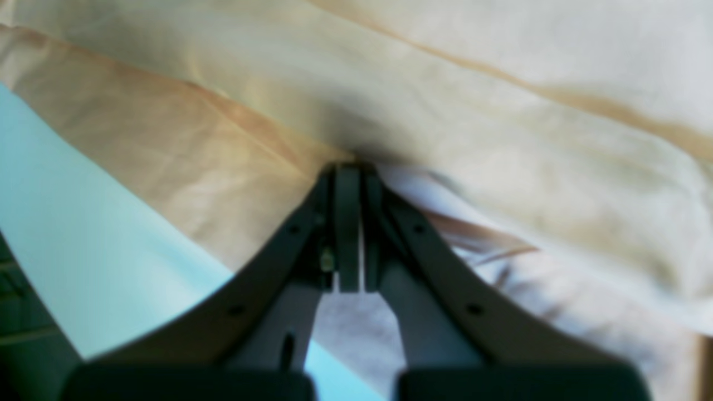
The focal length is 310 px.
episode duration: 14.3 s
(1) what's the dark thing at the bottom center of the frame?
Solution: It's the gripper, with its black jaws narrowing to a tip near the middle of the image.
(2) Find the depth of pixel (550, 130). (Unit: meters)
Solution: 0.106
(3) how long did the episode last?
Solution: The episode lasted 14.3 s.
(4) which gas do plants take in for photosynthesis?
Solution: Carbon dioxide
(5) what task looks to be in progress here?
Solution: Handling soft, cloth-like material
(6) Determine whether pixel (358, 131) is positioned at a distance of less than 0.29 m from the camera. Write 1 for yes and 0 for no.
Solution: 1
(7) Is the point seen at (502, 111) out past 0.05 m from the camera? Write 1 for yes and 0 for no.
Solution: 1
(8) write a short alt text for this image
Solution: Blurry close-up of a dark gripper against pale, creased, fabric-like material.
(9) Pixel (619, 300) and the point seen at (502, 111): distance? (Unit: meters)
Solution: 0.080
